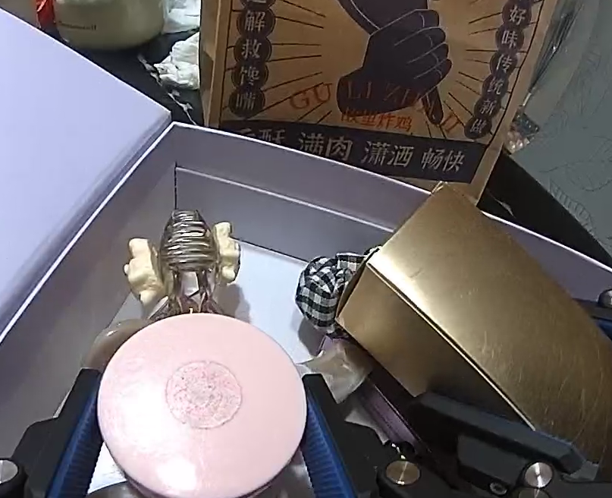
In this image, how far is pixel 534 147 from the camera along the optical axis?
0.706 m

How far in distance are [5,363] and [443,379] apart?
0.399ft

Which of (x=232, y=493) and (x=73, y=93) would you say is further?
(x=73, y=93)

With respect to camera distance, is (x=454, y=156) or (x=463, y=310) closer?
(x=463, y=310)

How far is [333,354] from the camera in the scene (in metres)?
0.154

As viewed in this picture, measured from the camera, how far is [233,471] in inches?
3.63

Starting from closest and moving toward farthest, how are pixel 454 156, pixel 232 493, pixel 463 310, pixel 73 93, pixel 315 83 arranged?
pixel 232 493
pixel 463 310
pixel 73 93
pixel 315 83
pixel 454 156

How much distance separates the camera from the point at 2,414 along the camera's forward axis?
108mm

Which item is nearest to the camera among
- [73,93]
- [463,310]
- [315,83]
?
[463,310]

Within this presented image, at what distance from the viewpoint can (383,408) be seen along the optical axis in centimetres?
15.7

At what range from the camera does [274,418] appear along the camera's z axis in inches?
4.04

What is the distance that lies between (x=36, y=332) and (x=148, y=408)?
5.1cm

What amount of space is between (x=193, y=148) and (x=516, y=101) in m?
0.160

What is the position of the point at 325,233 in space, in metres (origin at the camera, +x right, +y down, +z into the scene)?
(0.009, -0.007, 0.199)

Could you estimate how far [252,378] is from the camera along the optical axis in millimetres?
108

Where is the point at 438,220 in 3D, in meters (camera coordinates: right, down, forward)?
(0.040, -0.008, 0.134)

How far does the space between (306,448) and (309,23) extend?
151 millimetres

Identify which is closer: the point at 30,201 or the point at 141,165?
the point at 30,201

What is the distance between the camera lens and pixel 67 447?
0.254 feet

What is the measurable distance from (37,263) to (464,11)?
0.190m

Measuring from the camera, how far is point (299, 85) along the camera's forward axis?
0.189m

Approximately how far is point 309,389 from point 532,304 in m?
0.071

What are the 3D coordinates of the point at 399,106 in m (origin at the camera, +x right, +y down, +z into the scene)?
(0.044, -0.063, 0.203)
